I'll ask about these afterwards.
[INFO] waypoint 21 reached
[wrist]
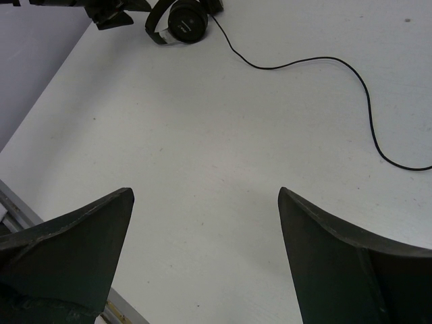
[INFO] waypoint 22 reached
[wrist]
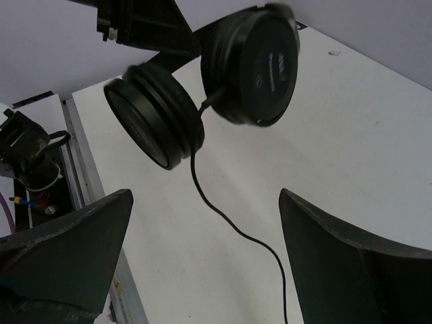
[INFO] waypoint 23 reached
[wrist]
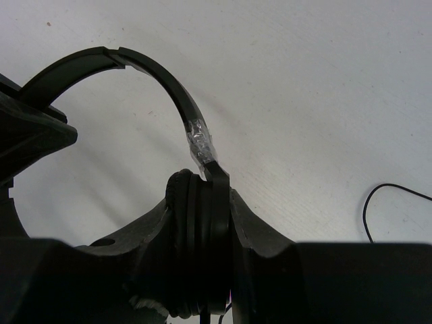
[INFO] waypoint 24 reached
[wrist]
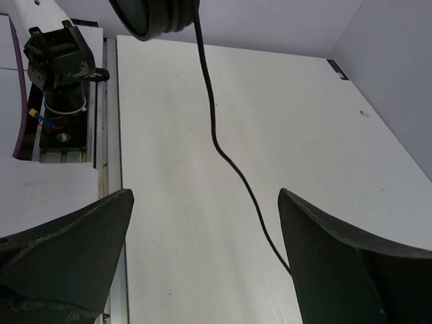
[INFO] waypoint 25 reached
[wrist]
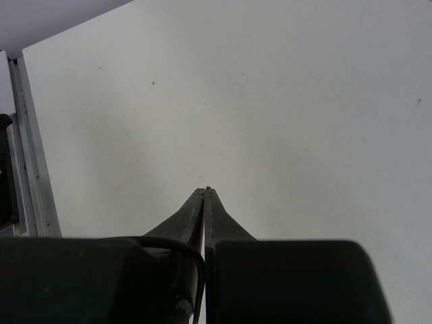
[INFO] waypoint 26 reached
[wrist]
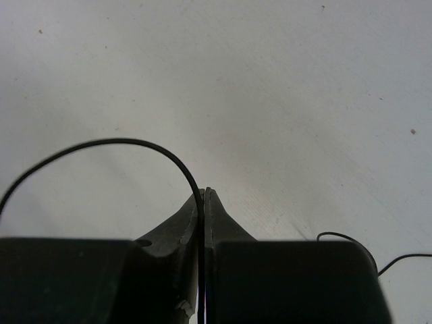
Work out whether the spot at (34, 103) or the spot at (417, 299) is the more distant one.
the spot at (34, 103)

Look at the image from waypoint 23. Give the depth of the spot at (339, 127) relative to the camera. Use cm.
approximately 29.2 centimetres

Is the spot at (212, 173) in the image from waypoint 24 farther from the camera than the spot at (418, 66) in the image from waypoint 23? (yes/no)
yes

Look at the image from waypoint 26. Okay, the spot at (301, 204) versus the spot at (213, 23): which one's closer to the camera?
the spot at (301, 204)

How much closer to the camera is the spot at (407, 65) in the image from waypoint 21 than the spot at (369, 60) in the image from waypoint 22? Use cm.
34.6 centimetres

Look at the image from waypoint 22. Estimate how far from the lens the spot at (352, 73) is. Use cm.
approximately 63.2 centimetres

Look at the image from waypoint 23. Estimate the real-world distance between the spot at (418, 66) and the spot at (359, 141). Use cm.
approximately 11.6 centimetres

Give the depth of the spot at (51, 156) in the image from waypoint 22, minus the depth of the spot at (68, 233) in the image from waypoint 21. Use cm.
45.9 centimetres

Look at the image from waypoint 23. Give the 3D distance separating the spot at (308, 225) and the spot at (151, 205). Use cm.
approximately 16.9 centimetres

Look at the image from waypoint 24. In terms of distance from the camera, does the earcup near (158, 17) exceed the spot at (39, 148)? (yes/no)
no

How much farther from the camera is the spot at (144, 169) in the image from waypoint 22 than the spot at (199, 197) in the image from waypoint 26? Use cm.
38.3 centimetres

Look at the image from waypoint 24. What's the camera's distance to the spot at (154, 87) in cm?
approximately 58.3 centimetres

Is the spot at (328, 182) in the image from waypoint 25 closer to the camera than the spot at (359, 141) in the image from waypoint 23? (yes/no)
no

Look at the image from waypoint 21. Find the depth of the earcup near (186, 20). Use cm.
approximately 45.0 centimetres

